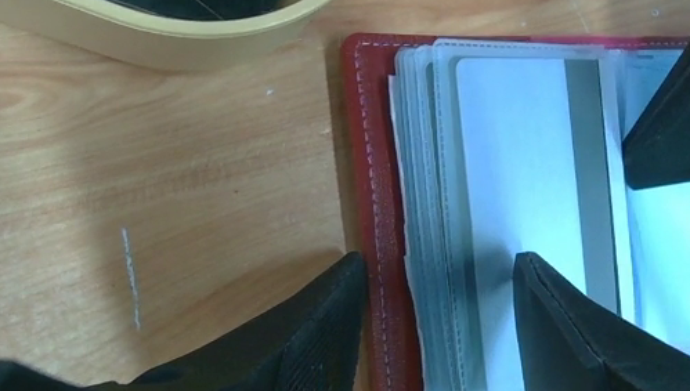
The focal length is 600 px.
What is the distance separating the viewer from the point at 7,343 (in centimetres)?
13.5

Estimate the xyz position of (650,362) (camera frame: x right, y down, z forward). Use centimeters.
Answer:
(4.1, 2.3, 7.5)

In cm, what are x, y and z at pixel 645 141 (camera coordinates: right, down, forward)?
(8.3, -1.5, 15.4)

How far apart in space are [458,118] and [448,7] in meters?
0.035

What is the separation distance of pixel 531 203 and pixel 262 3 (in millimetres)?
84

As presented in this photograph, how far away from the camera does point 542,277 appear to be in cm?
11.9

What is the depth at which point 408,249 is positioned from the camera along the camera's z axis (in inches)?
5.93

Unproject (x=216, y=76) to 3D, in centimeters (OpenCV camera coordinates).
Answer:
(-2.9, -2.8, 14.6)

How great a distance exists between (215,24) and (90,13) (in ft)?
0.060

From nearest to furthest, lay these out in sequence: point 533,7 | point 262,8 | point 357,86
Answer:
point 262,8 → point 357,86 → point 533,7

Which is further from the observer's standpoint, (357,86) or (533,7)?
(533,7)

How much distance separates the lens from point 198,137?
145mm

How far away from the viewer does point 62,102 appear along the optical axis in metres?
0.138

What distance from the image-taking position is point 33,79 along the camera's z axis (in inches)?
5.37

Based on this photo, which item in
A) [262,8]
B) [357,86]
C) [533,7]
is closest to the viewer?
[262,8]

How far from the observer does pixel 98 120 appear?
0.140 m

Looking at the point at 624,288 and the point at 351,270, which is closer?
the point at 351,270

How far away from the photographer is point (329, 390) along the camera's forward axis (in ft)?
0.365

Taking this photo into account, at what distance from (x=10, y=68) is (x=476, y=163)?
105 mm

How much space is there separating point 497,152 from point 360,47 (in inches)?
1.73

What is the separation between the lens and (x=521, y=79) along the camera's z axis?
0.504 feet

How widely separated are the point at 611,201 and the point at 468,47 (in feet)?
0.202
